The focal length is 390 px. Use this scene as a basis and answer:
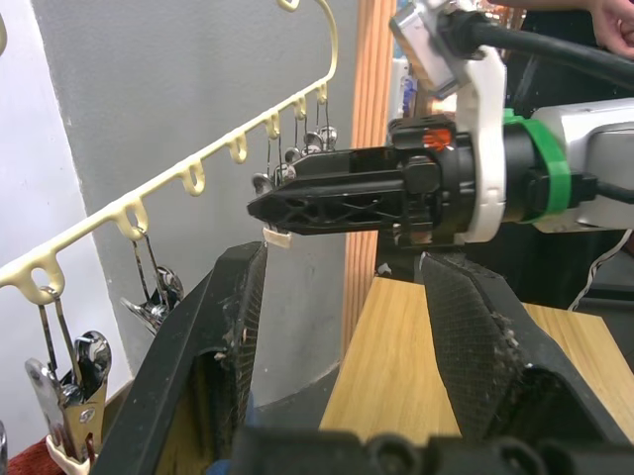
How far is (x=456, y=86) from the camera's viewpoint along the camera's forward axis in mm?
151

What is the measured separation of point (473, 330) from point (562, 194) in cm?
11.7

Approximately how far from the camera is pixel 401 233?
0.172 meters

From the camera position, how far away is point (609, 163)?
0.158 m

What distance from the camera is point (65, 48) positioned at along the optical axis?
28.06 inches

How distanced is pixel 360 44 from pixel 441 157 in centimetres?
36.2

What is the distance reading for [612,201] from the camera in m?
0.164

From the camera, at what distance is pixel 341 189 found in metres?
0.159

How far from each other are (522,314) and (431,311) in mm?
31

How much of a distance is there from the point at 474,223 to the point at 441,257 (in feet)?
0.265

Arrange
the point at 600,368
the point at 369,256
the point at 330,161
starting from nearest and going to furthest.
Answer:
the point at 330,161
the point at 600,368
the point at 369,256

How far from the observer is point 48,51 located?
28.11 inches

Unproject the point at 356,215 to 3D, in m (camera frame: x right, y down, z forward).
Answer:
(0.017, -0.009, 0.164)

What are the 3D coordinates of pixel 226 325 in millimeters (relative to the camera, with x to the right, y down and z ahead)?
(-15, 15, 66)

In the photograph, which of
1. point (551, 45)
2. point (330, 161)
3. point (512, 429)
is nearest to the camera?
point (512, 429)

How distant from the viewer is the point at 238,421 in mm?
69

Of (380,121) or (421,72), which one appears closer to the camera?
(421,72)

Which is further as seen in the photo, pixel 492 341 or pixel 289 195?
pixel 289 195

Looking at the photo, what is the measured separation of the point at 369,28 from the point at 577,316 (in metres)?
0.460

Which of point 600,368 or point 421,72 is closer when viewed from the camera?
point 421,72

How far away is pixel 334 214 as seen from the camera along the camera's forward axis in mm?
164

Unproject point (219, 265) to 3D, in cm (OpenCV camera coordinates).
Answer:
(-2.0, 0.6, 8.0)
